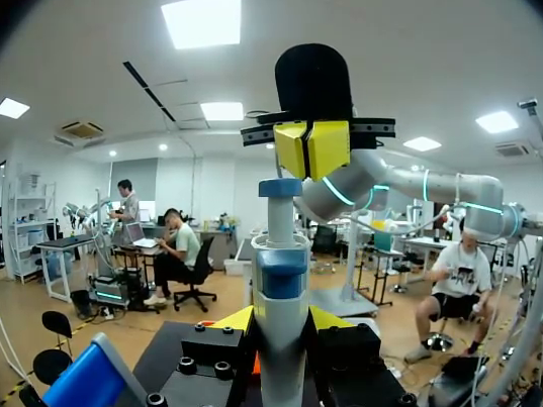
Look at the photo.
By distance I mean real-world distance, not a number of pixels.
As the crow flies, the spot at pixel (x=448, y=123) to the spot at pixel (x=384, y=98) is 1.29 m.
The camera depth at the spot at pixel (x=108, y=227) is 2.35 m.
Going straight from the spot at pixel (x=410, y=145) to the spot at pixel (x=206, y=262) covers 4.24 m.
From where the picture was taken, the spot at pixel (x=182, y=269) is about 2.18 m away.
